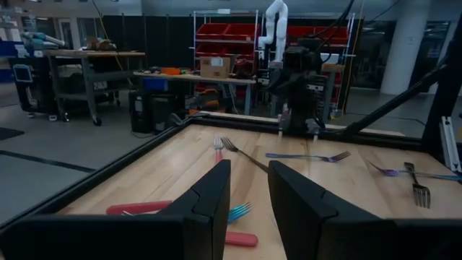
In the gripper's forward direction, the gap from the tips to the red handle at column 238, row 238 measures 15.3 cm.
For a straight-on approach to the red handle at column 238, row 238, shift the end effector 0.2 cm to the left and 19.0 cm down.
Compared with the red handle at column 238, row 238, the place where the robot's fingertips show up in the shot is higher.
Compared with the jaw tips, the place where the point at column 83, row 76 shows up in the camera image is higher.
